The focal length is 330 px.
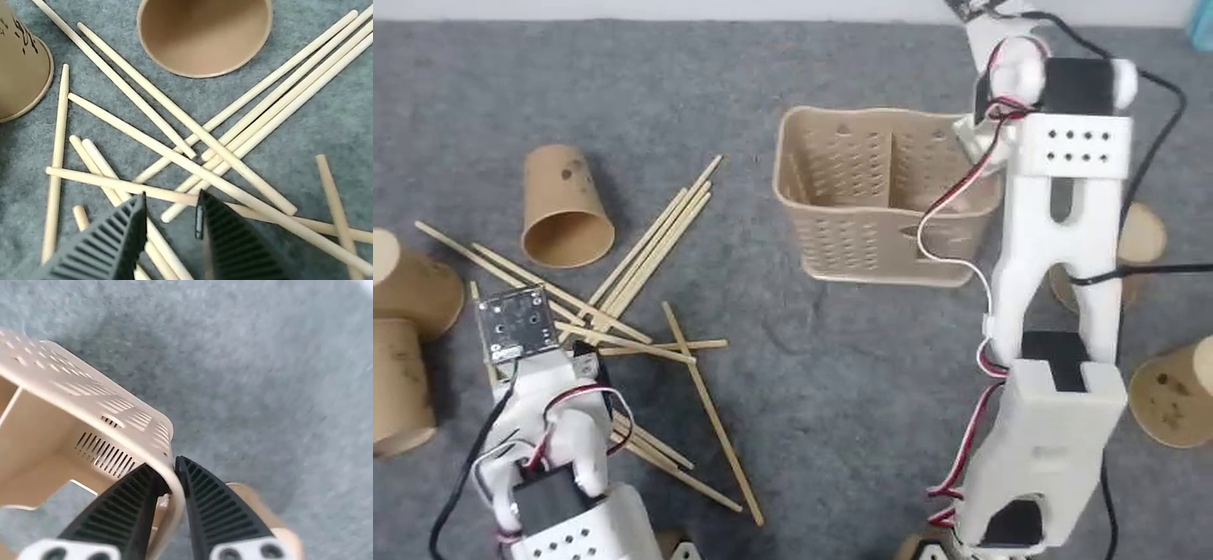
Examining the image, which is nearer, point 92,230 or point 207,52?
point 92,230

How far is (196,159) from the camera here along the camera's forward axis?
172 mm

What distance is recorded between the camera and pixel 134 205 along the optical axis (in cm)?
11.5

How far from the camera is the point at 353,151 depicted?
0.177 m

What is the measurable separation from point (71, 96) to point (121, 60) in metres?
0.035

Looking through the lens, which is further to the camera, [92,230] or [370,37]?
[370,37]

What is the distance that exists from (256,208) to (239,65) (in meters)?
0.078

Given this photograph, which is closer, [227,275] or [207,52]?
[227,275]

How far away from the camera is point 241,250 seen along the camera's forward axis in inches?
3.68

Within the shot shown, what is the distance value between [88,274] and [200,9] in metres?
0.167

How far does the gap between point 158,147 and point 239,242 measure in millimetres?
82

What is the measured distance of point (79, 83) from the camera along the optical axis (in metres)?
0.188

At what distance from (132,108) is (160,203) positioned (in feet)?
0.181

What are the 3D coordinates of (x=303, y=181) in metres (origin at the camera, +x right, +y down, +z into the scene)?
(0.061, 0.021, 0.174)

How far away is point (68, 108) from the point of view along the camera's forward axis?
18.3 centimetres

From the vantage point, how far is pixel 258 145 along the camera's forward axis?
177 mm

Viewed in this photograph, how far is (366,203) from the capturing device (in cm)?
17.1

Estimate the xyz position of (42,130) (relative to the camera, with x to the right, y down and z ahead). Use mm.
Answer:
(-79, -5, 178)

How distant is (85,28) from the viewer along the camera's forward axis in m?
0.199

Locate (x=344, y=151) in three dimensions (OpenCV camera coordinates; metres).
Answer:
(0.083, 0.006, 0.177)
